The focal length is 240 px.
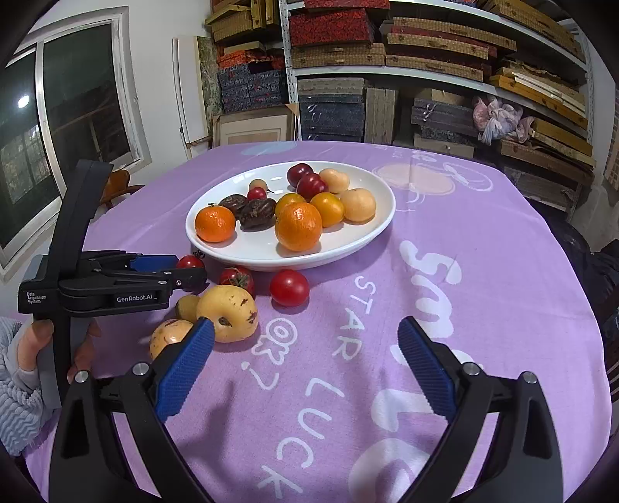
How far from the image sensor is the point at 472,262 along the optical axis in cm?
22.0

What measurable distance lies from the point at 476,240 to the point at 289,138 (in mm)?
1266

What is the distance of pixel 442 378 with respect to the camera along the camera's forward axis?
0.064 metres

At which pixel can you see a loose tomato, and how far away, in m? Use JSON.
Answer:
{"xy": [289, 288], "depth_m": 0.185}

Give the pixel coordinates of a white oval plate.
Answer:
[348,244]

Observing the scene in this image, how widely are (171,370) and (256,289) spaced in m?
0.151

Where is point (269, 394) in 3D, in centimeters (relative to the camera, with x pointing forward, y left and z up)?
(14.1, 2.5, -9.5)

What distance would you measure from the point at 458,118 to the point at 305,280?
4.251 ft

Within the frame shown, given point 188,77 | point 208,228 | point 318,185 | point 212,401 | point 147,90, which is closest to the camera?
point 212,401

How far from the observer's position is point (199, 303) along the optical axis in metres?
0.161

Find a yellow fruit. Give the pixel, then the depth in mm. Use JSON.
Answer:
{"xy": [228, 313], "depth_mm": 154}

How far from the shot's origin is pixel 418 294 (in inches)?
7.45

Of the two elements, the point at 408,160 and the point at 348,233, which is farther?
the point at 408,160

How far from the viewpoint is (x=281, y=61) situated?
1211 mm

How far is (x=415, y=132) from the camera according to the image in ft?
3.550

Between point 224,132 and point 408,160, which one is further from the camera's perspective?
point 224,132

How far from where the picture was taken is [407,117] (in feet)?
3.705

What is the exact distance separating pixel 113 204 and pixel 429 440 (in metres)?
1.404

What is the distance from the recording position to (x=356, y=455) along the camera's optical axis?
0.337ft

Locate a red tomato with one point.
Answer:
(190, 262)

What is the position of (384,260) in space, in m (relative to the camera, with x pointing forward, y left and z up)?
(0.235, -0.080, -0.006)
